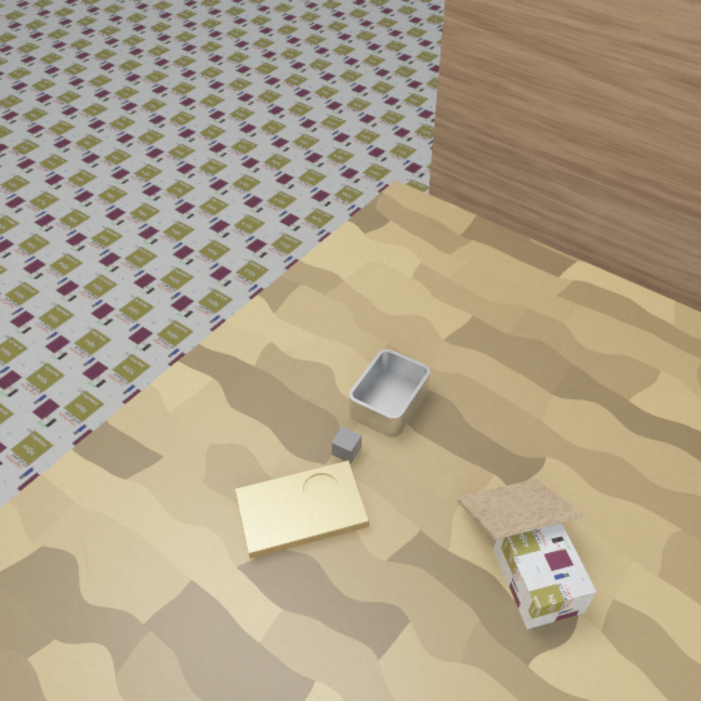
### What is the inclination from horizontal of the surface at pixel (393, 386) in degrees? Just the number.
0

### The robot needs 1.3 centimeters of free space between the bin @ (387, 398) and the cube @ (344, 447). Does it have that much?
Yes.

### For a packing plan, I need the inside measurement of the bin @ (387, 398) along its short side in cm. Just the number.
5.2

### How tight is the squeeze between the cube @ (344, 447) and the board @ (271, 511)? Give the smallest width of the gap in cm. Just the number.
0.4

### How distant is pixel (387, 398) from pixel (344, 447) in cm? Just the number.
8.7

